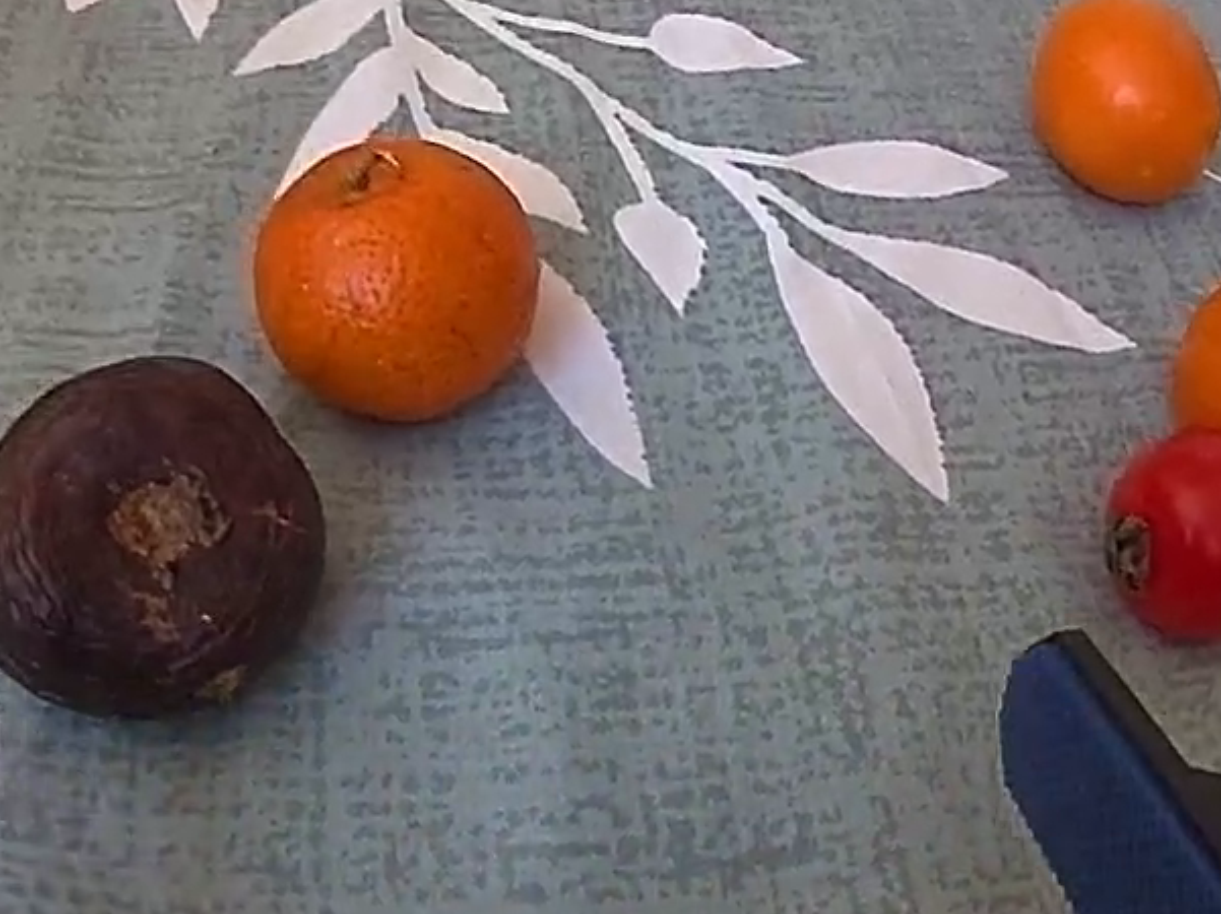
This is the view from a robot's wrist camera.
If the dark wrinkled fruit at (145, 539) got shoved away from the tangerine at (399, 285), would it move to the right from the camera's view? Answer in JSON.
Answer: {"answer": "no"}
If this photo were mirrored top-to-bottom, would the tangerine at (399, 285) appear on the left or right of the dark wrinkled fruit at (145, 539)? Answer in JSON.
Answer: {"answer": "right"}
